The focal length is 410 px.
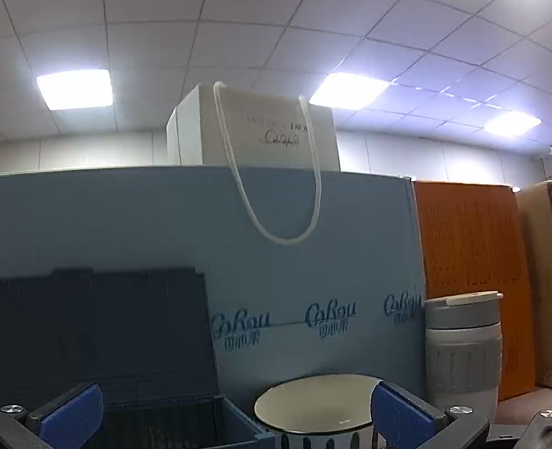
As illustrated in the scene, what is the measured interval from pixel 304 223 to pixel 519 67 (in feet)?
12.141

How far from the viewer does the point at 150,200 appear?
32.0 centimetres

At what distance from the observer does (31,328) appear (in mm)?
254

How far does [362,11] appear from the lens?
2.467 m

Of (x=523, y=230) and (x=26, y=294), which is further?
(x=523, y=230)

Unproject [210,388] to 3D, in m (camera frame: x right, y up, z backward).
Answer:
(-0.046, -0.116, -0.279)

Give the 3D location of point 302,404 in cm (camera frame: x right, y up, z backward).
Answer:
(2.2, -13.5, -29.5)

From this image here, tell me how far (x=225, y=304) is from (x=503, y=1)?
294.8 centimetres

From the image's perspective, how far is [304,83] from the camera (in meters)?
3.417

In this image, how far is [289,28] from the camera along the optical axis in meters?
2.628

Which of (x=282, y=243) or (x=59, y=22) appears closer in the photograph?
(x=282, y=243)

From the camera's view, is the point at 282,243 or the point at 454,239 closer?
the point at 282,243

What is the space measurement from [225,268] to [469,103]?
424.0 centimetres

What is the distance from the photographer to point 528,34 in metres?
2.536

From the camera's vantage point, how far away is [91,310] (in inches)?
10.85

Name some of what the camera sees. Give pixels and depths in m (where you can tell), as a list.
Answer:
- white paper bag (255, 133): 0.396 m
- orange box (473, 283)
- striped bowl (320, 425): 0.247 m
- grey tumbler (464, 350): 0.340 m

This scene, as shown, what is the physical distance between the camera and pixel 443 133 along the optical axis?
461.2 centimetres

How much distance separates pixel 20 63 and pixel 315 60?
2167mm
